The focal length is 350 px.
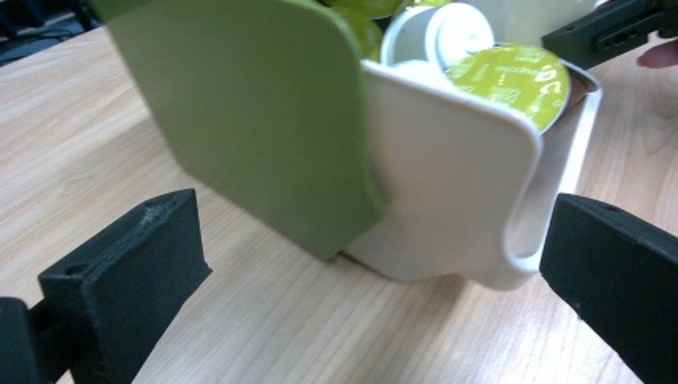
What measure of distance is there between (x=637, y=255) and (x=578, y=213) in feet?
0.045

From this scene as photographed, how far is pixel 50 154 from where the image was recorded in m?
0.238

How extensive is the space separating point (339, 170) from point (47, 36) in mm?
2042

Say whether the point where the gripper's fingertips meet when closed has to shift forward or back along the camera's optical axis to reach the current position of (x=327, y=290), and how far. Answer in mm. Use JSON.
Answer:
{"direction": "forward", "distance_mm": 60}

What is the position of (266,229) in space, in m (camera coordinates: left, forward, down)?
(0.041, 0.196, 0.021)

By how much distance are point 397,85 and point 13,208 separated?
248 mm

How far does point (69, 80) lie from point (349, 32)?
32.1 centimetres

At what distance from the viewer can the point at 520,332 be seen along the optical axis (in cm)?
15.9

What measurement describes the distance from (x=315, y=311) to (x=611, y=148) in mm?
225

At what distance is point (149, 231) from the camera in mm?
68

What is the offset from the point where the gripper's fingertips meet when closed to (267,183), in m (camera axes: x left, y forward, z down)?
(0.042, 0.046, -0.012)

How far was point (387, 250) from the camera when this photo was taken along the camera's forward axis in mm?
156

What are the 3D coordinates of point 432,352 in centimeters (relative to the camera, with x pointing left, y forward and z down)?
(-4.2, 15.4, 7.2)

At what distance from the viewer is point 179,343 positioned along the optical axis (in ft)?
0.520

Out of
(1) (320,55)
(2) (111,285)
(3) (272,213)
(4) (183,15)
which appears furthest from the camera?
(3) (272,213)

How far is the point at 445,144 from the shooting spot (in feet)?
0.284

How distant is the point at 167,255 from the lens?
0.073m

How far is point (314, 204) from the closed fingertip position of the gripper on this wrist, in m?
0.039

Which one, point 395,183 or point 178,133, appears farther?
point 178,133

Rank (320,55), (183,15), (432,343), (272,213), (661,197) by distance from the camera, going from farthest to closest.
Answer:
(661,197), (272,213), (432,343), (183,15), (320,55)

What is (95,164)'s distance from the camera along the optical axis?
0.760 ft

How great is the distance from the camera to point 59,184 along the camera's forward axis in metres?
0.221

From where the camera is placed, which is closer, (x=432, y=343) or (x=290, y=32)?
(x=290, y=32)

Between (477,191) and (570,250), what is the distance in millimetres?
32

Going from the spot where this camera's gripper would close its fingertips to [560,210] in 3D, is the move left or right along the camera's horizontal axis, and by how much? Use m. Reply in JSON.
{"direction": "right", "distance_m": 0.041}

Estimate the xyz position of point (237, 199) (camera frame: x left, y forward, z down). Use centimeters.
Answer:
(5.8, 19.8, 0.4)

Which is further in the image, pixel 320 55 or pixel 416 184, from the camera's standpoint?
pixel 416 184
